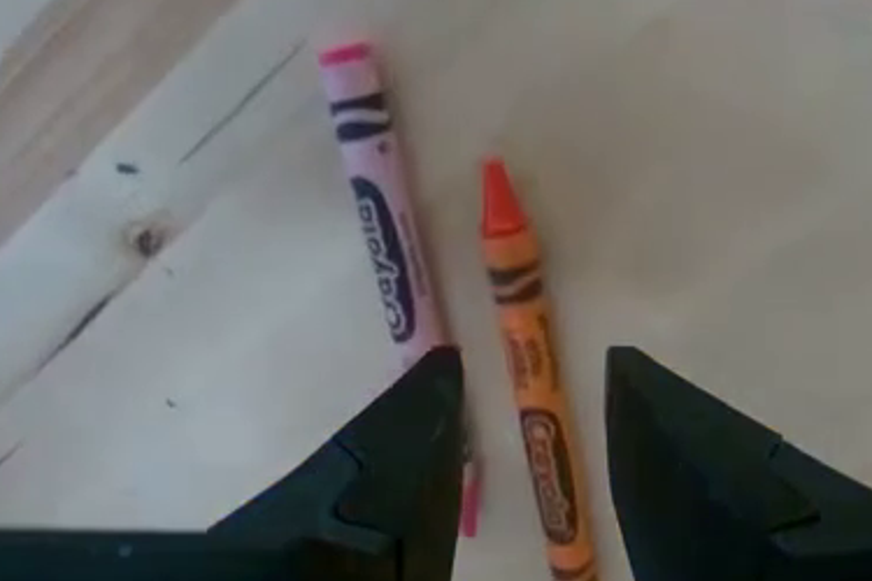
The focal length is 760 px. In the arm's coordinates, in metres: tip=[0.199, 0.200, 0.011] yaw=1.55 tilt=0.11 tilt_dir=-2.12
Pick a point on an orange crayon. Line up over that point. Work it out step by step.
Orange crayon: pixel (510, 247)
Going straight down, the gripper lands at: (543, 340)
Offset right in the image: about -0.005 m
Offset up in the image: about 0.016 m
Image right, in the arm's axes = (cos(yaw), sin(yaw)) = (cos(1.55), sin(1.55)) = (0.021, 1.000)
Image up, in the arm's axes = (-sin(yaw), cos(yaw)) = (-1.000, 0.021)
Move = offset right * image right + offset up * image up = -0.005 * (0.021, 1.000) + 0.016 * (-1.000, 0.021) = (-0.016, -0.005) m
Goal = tip + move = (0.199, 0.200) + (-0.016, -0.005) = (0.183, 0.195) m
Distance to move = sqrt((-0.016)^2 + (-0.005)^2) = 0.017 m
Lined up to begin with (within 0.02 m)? 0.017 < 0.02, so yes
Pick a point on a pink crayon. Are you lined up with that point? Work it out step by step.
Pink crayon: pixel (352, 73)
Going straight down, the gripper lands at: (543, 340)
Offset right in the image: about -0.030 m
Offset up in the image: about 0.043 m
Image right, in the arm's axes = (cos(yaw), sin(yaw)) = (cos(1.55), sin(1.55)) = (0.021, 1.000)
Image up, in the arm's axes = (-sin(yaw), cos(yaw)) = (-1.000, 0.021)
Move = offset right * image right + offset up * image up = -0.030 * (0.021, 1.000) + 0.043 * (-1.000, 0.021) = (-0.044, -0.029) m
Goal = tip + move = (0.199, 0.200) + (-0.044, -0.029) = (0.155, 0.171) m
Distance to move = sqrt((-0.044)^2 + (-0.029)^2) = 0.053 m
Lined up (within 0.02 m)? 0.053 >= 0.02, so no
